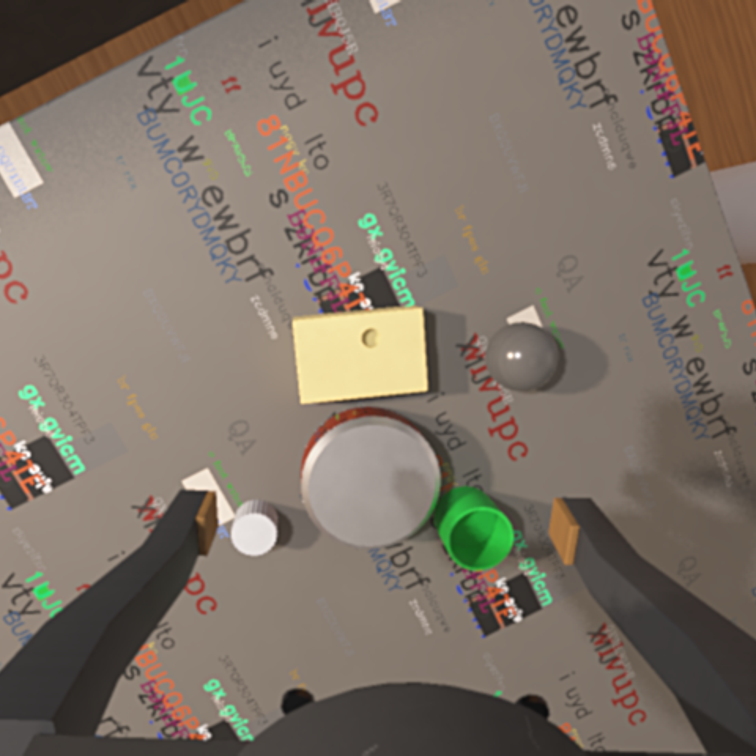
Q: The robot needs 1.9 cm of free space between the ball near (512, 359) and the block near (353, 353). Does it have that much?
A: Yes
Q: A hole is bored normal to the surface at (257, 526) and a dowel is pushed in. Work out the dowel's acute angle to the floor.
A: Roughly 90°
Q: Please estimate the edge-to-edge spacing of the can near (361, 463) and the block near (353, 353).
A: Roughly 1.1 cm
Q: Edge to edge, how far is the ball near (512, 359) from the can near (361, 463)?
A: Roughly 5.6 cm
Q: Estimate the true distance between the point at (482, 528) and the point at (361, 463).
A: Roughly 10.5 cm
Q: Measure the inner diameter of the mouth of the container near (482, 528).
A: Roughly 3.9 cm
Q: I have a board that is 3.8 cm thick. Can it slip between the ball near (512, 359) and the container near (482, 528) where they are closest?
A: Yes
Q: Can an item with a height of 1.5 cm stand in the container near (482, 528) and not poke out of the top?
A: Yes
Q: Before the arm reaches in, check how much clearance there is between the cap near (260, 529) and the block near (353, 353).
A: Roughly 7.5 cm
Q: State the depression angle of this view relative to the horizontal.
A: Roughly 77°
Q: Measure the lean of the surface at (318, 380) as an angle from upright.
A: Roughly 90°
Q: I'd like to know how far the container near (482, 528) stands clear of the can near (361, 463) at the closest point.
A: Roughly 1.3 cm
